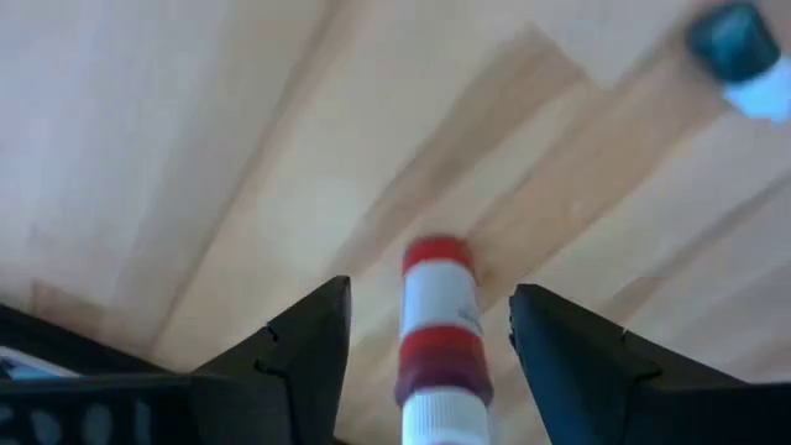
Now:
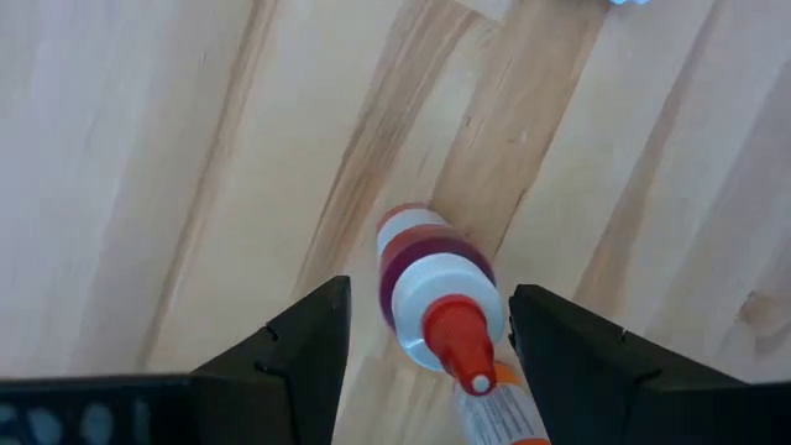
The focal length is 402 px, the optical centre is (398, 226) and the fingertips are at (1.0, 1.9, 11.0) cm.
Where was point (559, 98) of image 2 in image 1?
[634, 177]
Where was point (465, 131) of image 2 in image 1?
[521, 186]
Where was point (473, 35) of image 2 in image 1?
[573, 96]
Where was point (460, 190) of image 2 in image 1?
[497, 235]
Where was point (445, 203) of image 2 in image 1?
[479, 242]
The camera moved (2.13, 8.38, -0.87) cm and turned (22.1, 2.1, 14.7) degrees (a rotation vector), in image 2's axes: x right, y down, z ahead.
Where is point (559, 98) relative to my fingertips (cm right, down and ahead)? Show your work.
Same point in image 1: (634, 177)
Lens distortion: small
With the camera's turn undone = (634, 177) rotated by (-22.1, -2.1, -14.7) degrees = (615, 276)
Parallax in y = 276 - 98 = 178 px
Pixels from centre = 276 - 226 = 50 px
Depth = (focal length * move down - pixels from centre * move ahead) / parallax = (402 * 8.38 - 50 * (-0.87)) / 178 = (3368.76 - (-43.5)) / 178 = 3412.26 / 178 = 19.2 cm
Right of the camera = (x - centre x) * depth / focal length = (559 - 398) * 19.2 / 402 = 7.7 cm
Down from the camera = (y - centre y) * depth / focal length = (98 - 226) * 19.2 / 402 = -6.1 cm
Offset = (right, down, depth) - fingertips = (7.7, -6.1, 19.2) - (1.0, 1.9, 11.0) = (6.7, -8.0, 8.2) cm
Between the fingers? no
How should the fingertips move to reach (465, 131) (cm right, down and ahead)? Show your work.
Same point in image 1: (521, 186)
Lens distortion: small
With the camera's turn undone = (521, 186) rotated by (-22.1, -2.1, -14.7) degrees = (513, 313)
Parallax in y = 313 - 131 = 182 px
Pixels from centre = 313 - 226 = 87 px
Depth = (focal length * move down - pixels from centre * move ahead) / parallax = (402 * 8.38 - 87 * (-0.87)) / 182 = (3368.76 - (-75.69)) / 182 = 3444.45 / 182 = 18.9 cm
Right of the camera = (x - centre x) * depth / focal length = (465 - 398) * 18.9 / 402 = 3.1 cm
Down from the camera = (y - centre y) * depth / focal length = (131 - 226) * 18.9 / 402 = -4.5 cm
Offset = (right, down, depth) - fingertips = (3.1, -4.5, 18.9) - (1.0, 1.9, 11.0) = (2.1, -6.4, 7.9) cm
Between the fingers? no
